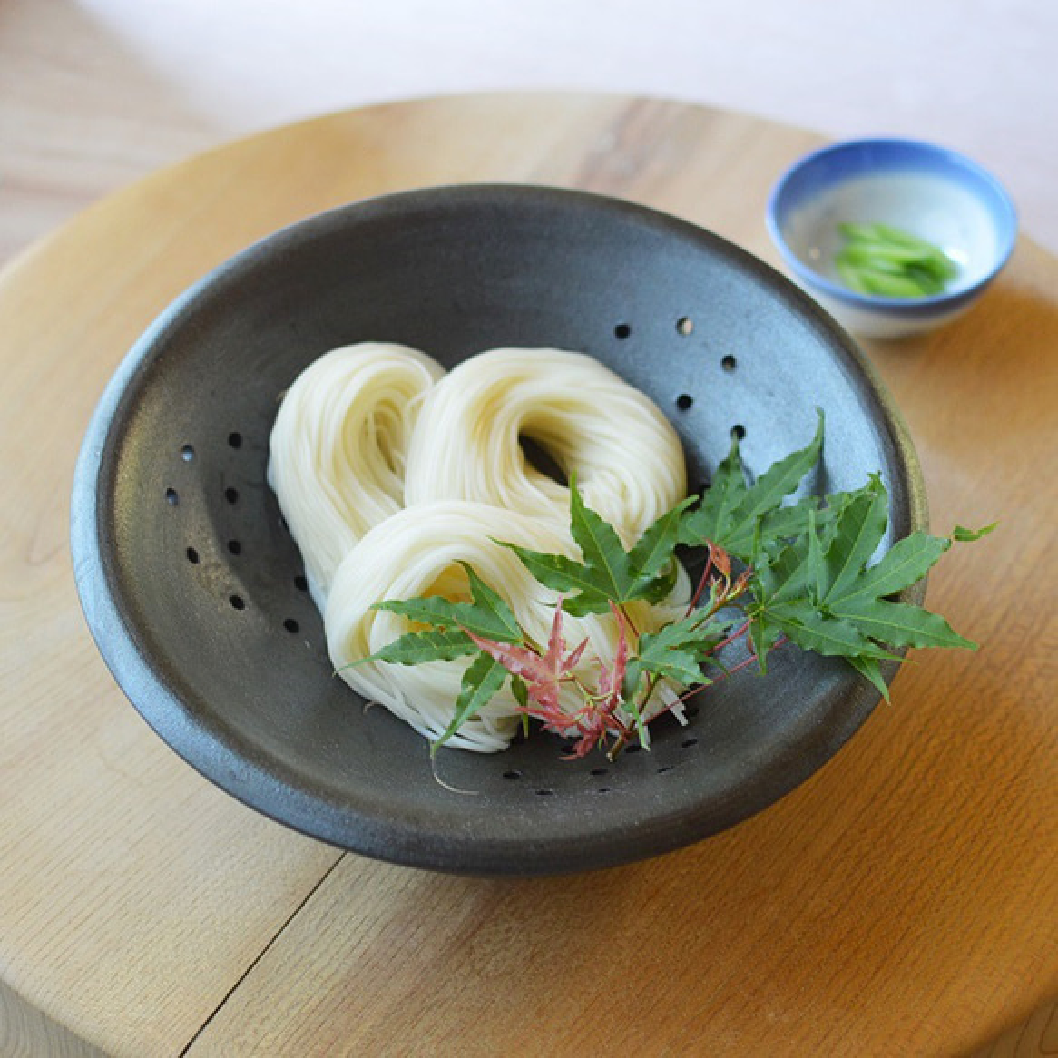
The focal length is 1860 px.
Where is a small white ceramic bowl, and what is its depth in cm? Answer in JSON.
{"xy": [901, 204], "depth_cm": 71.4}
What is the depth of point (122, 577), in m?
0.519
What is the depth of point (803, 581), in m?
0.514
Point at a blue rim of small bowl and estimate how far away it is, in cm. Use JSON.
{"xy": [879, 298], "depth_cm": 64.2}
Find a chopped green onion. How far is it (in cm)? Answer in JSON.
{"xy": [891, 262], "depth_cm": 69.3}
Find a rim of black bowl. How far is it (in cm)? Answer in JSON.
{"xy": [282, 779], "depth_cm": 48.9}
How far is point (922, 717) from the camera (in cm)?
57.1
